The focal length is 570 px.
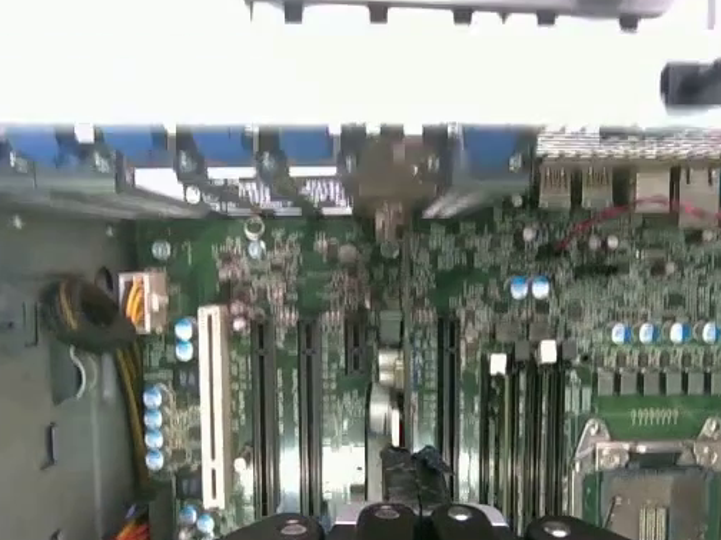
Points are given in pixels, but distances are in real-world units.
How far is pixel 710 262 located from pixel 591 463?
0.106 m

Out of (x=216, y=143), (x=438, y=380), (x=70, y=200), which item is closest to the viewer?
(x=216, y=143)

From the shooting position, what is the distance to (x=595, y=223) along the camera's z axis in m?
0.243

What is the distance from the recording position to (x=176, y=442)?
249mm

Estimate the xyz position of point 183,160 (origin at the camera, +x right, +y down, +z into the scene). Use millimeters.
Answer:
(-43, -27, 141)

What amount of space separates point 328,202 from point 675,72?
0.385 ft

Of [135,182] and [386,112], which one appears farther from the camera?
[135,182]

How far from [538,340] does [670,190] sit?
0.081 meters

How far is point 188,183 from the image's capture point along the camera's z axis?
0.148 meters

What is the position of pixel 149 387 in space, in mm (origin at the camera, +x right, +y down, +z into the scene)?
(-92, 52, 248)

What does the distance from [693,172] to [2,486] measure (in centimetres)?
26.4

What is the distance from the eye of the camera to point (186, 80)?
0.326 ft

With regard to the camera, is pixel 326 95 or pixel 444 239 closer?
pixel 326 95

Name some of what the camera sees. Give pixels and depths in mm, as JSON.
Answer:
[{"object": "motherboard", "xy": [502, 359], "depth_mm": 230}]

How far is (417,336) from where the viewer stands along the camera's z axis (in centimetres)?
24.8

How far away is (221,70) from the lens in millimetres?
99

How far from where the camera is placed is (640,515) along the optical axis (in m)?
0.246

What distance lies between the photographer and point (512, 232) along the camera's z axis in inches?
9.73
